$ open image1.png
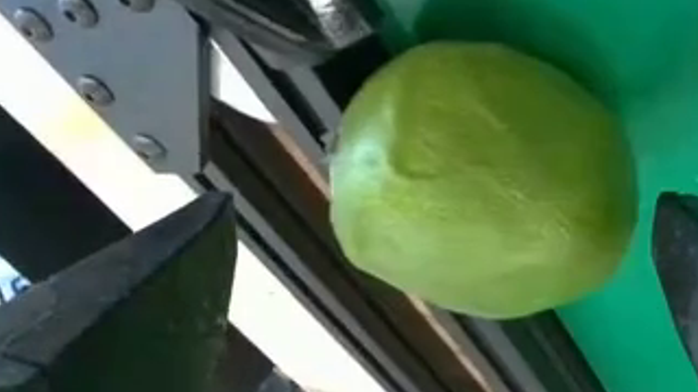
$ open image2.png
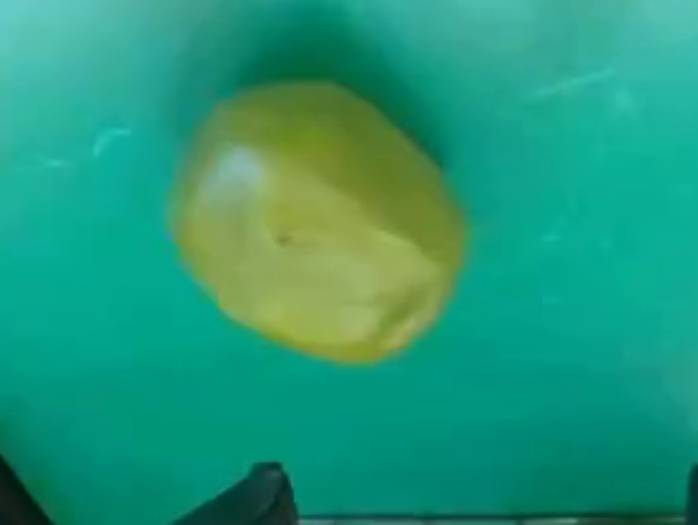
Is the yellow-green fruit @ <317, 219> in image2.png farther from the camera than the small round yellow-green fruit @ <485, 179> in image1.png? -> yes
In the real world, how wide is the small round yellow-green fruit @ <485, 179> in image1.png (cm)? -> about 4.9 centimetres
